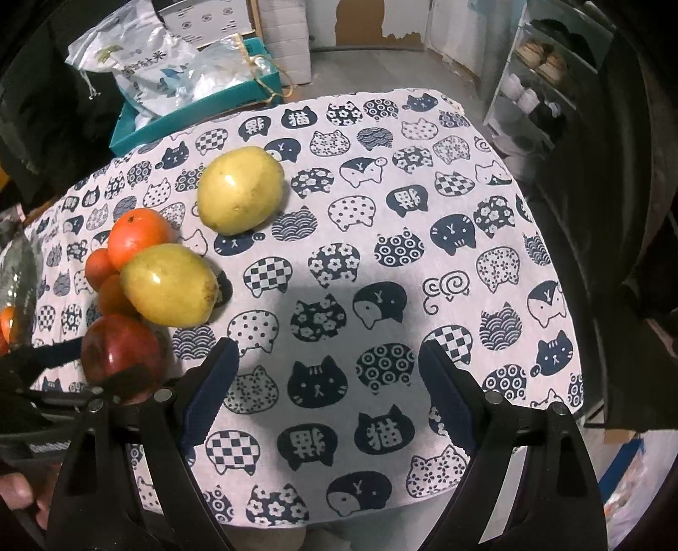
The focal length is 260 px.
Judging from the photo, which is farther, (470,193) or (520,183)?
(520,183)

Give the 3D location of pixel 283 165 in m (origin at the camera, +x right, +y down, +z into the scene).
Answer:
(-0.045, -0.111, 0.247)

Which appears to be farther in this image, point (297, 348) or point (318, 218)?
point (318, 218)

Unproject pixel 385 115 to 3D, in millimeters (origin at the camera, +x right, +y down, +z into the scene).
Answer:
(67, -183, 257)

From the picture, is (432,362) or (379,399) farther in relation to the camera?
(379,399)

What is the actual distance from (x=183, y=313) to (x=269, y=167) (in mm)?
126

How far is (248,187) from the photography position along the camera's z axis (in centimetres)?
18.2

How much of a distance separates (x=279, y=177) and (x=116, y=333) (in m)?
0.17

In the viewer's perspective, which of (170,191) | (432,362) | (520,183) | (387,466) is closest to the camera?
(432,362)

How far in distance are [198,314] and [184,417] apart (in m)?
0.12

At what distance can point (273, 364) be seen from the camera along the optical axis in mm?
179

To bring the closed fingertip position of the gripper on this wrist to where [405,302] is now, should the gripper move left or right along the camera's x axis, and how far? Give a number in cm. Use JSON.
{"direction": "right", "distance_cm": 5.7}

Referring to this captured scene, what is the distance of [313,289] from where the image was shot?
0.665 feet

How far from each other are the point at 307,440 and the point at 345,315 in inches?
3.70

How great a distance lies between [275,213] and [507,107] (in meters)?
1.04

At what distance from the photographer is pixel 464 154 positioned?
22.2cm

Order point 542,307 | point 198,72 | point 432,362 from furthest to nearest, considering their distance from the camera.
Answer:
point 198,72 → point 542,307 → point 432,362

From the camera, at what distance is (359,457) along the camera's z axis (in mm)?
138

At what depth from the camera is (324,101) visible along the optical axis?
25.9cm

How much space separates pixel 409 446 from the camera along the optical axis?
0.455 feet

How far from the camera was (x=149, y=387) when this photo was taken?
130 millimetres

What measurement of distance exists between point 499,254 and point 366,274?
0.12m

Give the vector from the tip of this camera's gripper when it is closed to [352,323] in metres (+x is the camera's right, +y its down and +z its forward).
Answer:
(0.017, -0.001, 0.060)

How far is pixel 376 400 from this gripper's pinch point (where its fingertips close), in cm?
6.7

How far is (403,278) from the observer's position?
0.645 feet

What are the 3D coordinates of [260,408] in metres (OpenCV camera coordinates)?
(-0.047, 0.094, 0.161)

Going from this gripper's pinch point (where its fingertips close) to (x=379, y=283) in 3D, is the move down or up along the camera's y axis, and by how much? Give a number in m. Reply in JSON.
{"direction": "up", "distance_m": 0.030}
